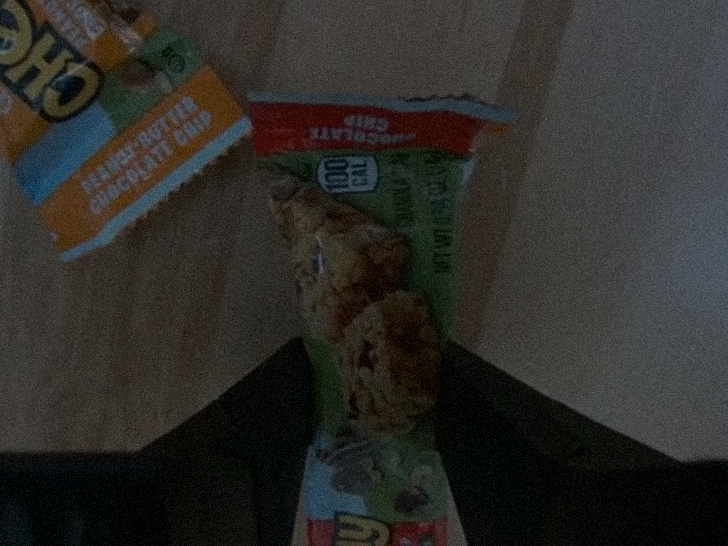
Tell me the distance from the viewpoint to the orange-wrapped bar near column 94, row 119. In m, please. Approximately 0.079 metres
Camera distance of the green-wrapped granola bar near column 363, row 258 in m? Approximately 0.083 metres
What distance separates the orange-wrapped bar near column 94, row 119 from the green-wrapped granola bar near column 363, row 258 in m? Approximately 0.051 metres
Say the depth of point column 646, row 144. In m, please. Approximately 0.092 metres
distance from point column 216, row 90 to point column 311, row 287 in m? Approximately 0.037 metres
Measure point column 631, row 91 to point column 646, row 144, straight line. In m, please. Approximately 0.010 metres
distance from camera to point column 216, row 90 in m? Approximately 0.080 metres
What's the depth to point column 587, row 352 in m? Approximately 0.104 metres
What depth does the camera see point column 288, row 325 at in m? Approximately 0.095 metres
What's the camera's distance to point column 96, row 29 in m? Approximately 0.075 metres
